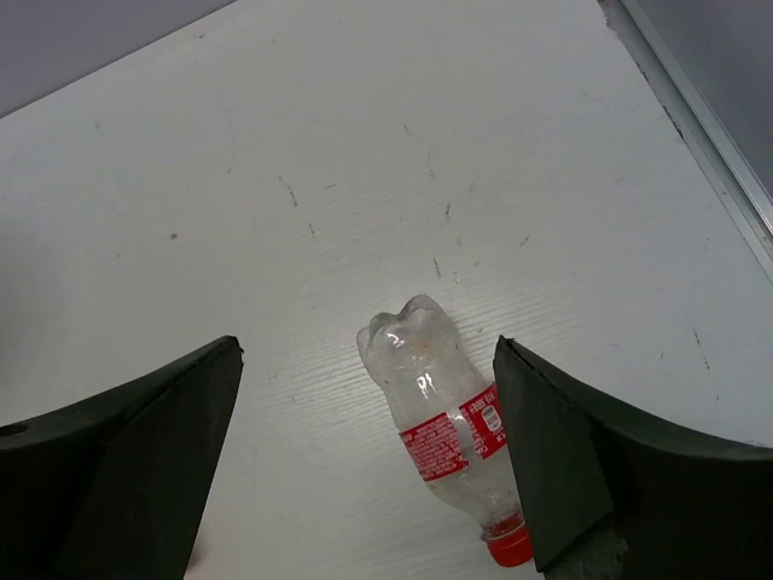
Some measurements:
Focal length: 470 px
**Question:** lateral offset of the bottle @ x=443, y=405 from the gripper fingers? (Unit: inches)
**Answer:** Right: 1.5 in.

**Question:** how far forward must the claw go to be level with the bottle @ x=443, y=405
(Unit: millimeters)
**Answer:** 39 mm.

